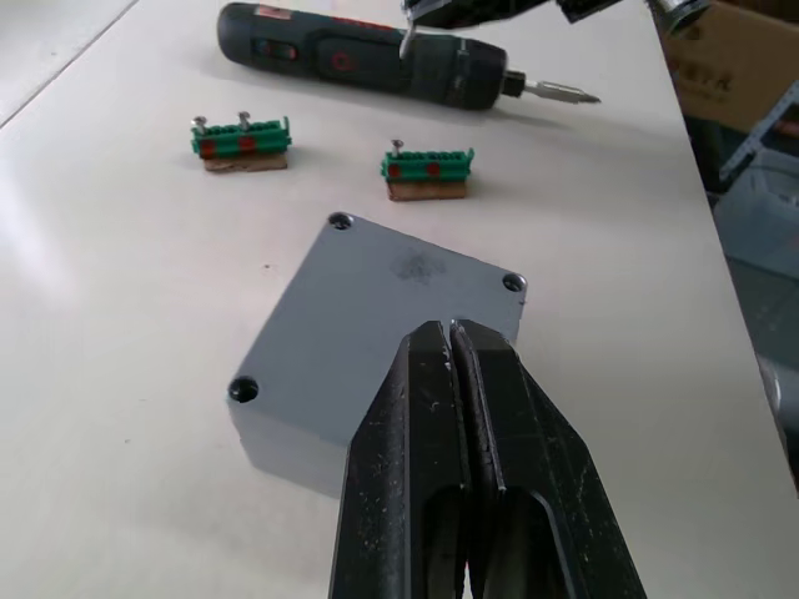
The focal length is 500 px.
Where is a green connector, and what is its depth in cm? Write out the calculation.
Position in the image: (403, 167)
Endpoints: (381, 169), (469, 165)
Size in pixels = √((469 − 381)² + (169 − 165)²) = 88 px
Real size ≈ 4.7 cm
Depth = focal length × real size / size in pixels = 500 × 4.7 / 88 = 26.7 cm
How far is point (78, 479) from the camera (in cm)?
16.3
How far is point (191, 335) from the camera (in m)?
0.200
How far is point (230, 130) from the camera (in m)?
0.252
